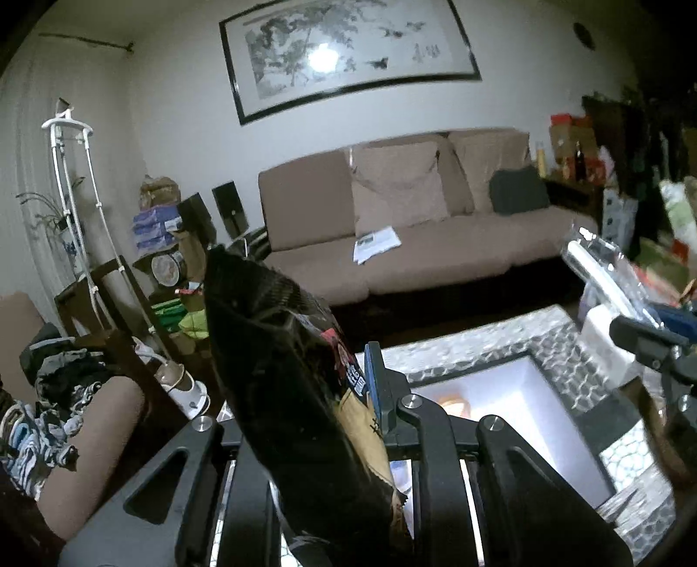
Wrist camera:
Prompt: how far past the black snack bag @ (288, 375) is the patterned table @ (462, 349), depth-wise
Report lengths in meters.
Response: 0.49 m

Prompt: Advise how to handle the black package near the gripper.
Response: Hold it gently but securely, since flexible packaging can crumple or slip if squeezed unevenly.

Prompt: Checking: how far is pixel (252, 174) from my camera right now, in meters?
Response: 1.64 m

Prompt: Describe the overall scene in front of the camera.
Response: This is a cluttered living room with a brown sofa against a pale wall and a large framed picture hanging above it. In the foreground, dark gripper jaws are next to a black package over a table with a stone-like pattern and an open white container. Clothes, bags and other household items are piled around the sides.

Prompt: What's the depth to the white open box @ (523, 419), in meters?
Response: 0.34 m

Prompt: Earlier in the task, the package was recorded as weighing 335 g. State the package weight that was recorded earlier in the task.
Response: The recorded package weight was 335 g.

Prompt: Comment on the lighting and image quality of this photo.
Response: The room is dimly lit with dark corners, the image looks a little soft, and there is a bright glare on the framed picture.

